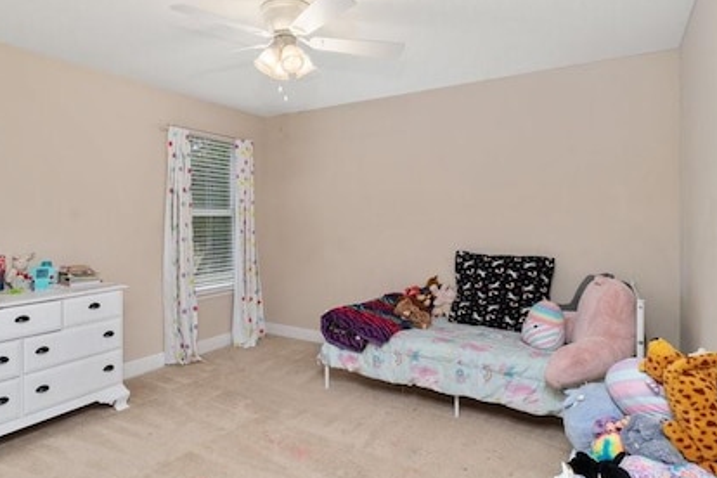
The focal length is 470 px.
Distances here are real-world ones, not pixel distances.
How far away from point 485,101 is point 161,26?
250cm

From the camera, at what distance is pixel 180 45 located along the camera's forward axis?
2847 millimetres

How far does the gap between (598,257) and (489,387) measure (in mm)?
1302

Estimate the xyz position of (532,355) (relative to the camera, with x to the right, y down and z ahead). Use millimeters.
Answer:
(1028, 698, 2992)

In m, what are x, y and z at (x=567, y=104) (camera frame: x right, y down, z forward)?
(1.50, -0.99, 3.58)

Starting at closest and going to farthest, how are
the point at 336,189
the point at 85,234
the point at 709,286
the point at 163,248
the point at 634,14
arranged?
the point at 709,286
the point at 634,14
the point at 85,234
the point at 163,248
the point at 336,189

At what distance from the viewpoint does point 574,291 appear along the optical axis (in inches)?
143

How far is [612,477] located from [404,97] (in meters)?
3.29

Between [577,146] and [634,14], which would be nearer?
[634,14]

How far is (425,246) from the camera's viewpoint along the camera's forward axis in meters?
4.20

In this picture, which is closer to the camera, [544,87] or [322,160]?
[544,87]

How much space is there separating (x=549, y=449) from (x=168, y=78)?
3.59 meters

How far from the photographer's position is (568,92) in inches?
140

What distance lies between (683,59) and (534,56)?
32.8 inches

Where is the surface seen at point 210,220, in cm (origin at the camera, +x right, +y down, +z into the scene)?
(-146, -18, 446)

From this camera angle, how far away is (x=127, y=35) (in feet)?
8.75

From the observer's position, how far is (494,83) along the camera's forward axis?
3.82 metres

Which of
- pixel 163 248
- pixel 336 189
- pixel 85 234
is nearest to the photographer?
pixel 85 234

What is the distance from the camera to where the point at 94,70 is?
3.25 m

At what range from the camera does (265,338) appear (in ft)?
15.9

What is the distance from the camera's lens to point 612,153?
3468 millimetres

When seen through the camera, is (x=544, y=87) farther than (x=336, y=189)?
No

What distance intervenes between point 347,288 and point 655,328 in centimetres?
242
